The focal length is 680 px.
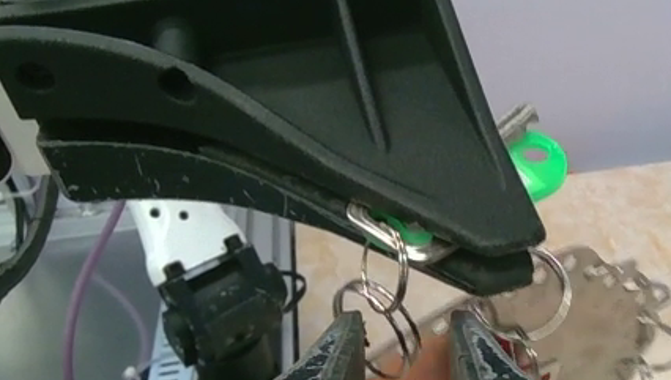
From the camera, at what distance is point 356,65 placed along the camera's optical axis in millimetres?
151

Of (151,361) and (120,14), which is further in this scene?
(151,361)

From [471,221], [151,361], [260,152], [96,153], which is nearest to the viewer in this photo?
[471,221]

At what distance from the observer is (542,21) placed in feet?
2.445

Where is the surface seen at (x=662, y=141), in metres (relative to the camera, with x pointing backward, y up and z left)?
(-0.845, 0.065, -0.425)

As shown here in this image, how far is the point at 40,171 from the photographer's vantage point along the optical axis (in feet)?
0.667

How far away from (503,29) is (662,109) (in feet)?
0.808

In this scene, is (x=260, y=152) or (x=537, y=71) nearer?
(x=260, y=152)

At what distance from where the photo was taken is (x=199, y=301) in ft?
1.613

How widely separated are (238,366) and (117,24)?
42.4 cm

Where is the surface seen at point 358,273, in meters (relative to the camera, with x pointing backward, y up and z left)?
(-0.700, -0.086, -0.025)

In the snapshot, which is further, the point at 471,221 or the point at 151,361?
the point at 151,361

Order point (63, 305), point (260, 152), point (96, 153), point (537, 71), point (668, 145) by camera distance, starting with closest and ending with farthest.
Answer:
point (260, 152)
point (96, 153)
point (63, 305)
point (537, 71)
point (668, 145)

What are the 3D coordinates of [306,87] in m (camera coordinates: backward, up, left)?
(-0.154, 0.022, 0.006)

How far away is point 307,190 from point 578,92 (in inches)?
28.48

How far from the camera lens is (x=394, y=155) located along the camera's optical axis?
13.9 cm

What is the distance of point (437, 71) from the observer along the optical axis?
6.08 inches

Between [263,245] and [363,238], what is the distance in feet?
1.896

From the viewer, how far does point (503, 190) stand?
0.426 ft

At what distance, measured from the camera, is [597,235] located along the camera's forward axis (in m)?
0.699

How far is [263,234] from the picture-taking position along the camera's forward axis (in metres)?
0.723

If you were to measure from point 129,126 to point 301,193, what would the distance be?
47 millimetres
